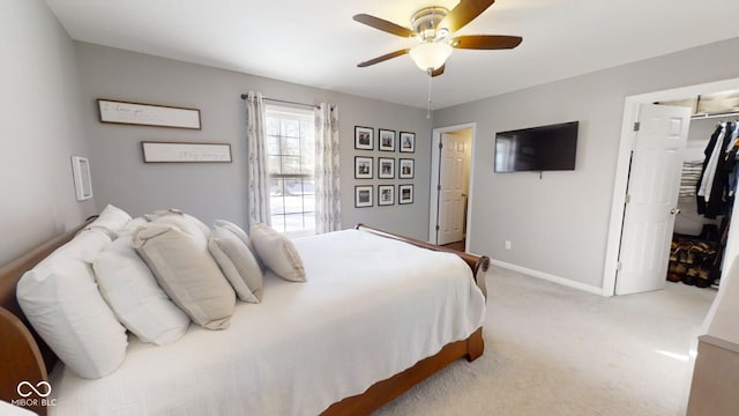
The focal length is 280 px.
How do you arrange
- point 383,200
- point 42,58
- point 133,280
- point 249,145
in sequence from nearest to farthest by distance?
point 133,280 < point 42,58 < point 249,145 < point 383,200

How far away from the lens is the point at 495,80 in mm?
3242

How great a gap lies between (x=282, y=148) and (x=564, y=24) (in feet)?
9.68

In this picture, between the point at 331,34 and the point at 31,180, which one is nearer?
the point at 31,180

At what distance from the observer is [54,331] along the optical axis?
2.67 feet

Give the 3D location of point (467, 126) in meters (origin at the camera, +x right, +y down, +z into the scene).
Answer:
(1.50, -1.25, 4.26)

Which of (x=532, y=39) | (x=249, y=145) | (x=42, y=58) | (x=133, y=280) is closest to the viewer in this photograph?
(x=133, y=280)

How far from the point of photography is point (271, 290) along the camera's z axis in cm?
147

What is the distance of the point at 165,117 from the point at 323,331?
8.85ft

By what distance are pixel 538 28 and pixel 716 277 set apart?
3.57 metres

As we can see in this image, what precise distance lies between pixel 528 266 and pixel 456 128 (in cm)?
230

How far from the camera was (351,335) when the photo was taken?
1292mm

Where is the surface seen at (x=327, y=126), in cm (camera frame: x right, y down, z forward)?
(-55, -105, 359)

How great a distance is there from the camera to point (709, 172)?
10.4 ft

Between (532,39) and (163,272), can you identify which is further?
(532,39)

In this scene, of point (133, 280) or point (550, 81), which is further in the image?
point (550, 81)

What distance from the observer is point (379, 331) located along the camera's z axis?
4.53ft

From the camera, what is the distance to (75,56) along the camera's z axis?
7.57ft

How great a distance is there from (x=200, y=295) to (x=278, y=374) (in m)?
0.45

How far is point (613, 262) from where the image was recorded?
299cm

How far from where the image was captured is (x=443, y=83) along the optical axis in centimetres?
338

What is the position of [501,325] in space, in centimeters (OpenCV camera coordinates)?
(116, 103, 243)

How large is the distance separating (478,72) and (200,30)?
2.62 m
